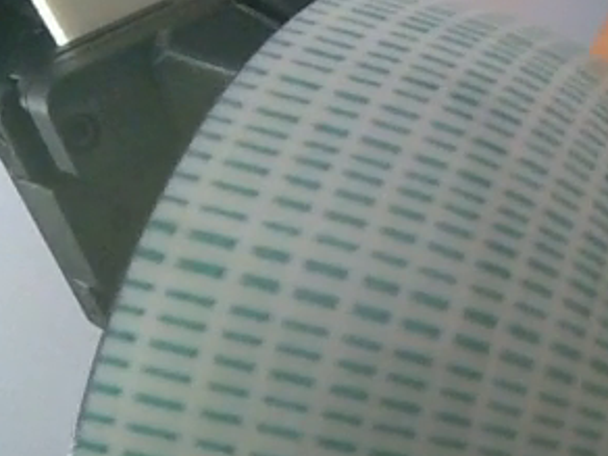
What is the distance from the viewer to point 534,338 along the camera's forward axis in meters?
0.06

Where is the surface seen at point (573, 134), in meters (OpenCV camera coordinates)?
(0.025, -0.009, 0.075)

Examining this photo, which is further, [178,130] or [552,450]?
[178,130]

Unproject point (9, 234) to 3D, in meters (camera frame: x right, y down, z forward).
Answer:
(-0.222, 0.006, 0.660)

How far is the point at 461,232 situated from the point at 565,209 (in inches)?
0.43

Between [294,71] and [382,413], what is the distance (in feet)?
0.10

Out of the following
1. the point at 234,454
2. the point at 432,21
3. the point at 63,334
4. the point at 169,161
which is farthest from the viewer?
the point at 63,334

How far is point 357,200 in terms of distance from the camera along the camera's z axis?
6.5cm

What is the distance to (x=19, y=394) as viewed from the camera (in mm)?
719

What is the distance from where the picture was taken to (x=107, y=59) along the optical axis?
16.5 centimetres

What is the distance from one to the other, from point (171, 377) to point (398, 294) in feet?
0.06

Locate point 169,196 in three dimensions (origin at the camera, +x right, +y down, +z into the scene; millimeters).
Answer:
(-10, -2, 67)

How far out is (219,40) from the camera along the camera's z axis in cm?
16.3

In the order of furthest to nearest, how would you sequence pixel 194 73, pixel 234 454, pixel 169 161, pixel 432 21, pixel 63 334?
1. pixel 63 334
2. pixel 169 161
3. pixel 194 73
4. pixel 432 21
5. pixel 234 454

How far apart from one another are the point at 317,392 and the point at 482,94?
0.03 m

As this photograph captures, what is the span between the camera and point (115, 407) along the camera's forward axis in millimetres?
63

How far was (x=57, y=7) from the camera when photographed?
180mm

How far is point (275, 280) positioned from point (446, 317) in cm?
1.3

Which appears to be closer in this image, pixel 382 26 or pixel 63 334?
pixel 382 26

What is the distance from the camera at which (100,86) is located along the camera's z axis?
0.17 metres

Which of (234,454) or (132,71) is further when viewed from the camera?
(132,71)

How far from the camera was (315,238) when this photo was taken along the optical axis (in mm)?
64
